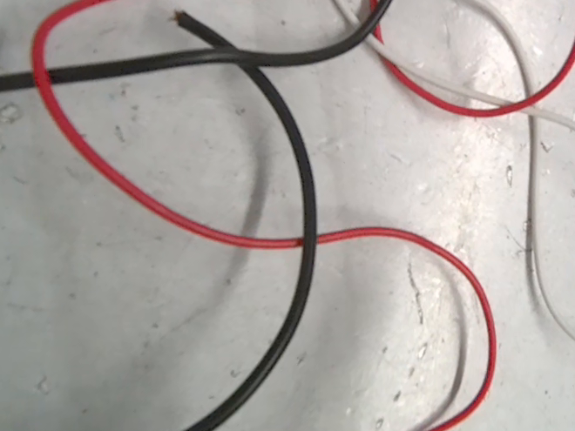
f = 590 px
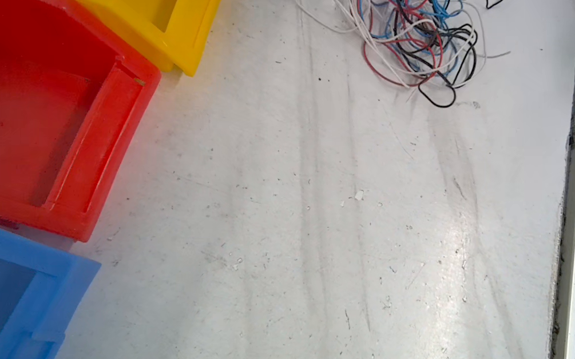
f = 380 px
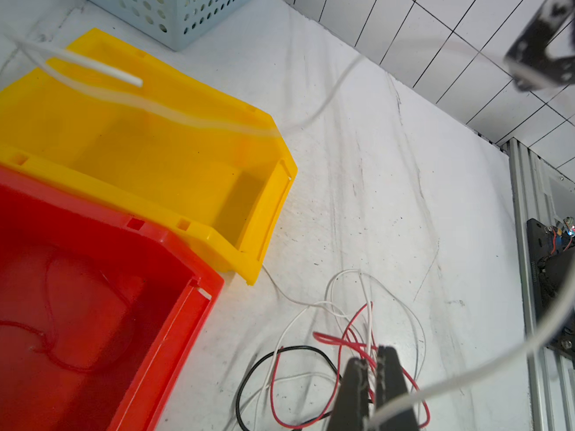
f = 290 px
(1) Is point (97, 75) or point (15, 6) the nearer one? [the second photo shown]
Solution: point (15, 6)
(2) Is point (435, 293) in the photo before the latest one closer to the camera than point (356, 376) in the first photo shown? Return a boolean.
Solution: false
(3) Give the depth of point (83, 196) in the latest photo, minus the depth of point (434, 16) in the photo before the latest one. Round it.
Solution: -6 inches
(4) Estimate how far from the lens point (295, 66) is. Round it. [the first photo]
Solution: 5 inches
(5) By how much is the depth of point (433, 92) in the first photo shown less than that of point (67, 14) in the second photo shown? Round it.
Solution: 5 inches
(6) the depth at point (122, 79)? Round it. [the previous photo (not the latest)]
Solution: 11 inches
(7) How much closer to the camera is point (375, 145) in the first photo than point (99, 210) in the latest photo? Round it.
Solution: 2 inches
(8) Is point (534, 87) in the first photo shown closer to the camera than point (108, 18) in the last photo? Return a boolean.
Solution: true
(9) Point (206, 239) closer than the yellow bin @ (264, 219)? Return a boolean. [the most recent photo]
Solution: true
